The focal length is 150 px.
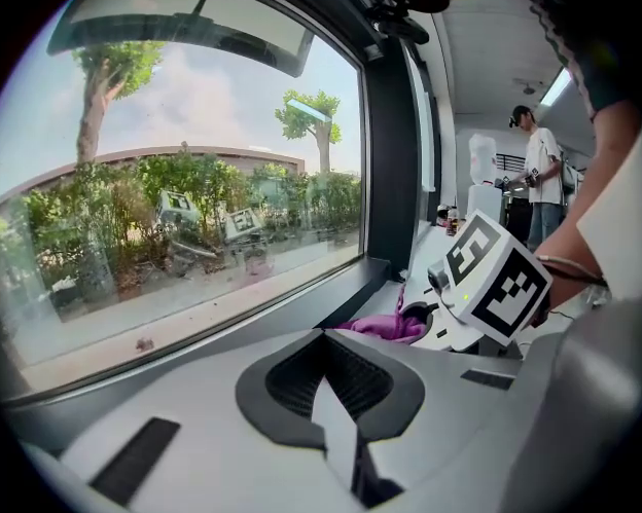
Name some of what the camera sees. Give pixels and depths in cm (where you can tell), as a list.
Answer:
- cloth (387, 325): 16.4 cm
- person (536, 148)

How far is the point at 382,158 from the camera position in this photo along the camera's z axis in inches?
13.15

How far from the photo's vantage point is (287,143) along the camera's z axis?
0.690 feet

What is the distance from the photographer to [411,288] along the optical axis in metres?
0.362

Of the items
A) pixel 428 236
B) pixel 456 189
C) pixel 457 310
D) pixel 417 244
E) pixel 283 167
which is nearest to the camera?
pixel 457 310

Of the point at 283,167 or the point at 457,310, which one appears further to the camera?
the point at 283,167

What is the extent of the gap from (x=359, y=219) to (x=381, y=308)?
0.232m

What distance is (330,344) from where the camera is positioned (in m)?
0.093

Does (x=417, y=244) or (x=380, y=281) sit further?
(x=417, y=244)

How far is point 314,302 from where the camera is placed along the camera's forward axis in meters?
0.236

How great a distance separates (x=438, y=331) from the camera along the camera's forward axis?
113mm

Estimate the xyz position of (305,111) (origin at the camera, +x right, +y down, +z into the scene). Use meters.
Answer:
(-0.029, -0.258, 0.214)

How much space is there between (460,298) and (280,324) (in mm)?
192

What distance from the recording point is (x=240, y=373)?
0.051 m

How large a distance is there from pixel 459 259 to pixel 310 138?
287 mm

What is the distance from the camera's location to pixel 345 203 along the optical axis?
1.132ft

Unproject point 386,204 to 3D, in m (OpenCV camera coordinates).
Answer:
(0.164, -0.132, 0.361)

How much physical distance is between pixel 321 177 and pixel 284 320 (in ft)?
0.842
